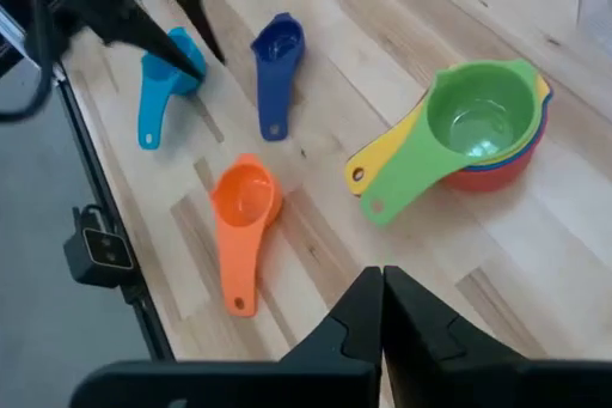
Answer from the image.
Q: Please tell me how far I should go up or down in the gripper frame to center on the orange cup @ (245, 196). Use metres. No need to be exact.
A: 0.05 meters down
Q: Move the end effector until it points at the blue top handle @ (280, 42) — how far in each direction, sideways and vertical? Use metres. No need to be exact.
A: 0.08 meters to the left; 0.09 meters up
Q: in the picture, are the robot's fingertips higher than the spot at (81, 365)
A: yes
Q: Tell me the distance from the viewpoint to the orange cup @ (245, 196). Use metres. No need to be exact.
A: 0.36 meters
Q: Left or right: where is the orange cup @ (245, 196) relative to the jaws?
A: left
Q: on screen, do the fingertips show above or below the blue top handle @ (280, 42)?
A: below
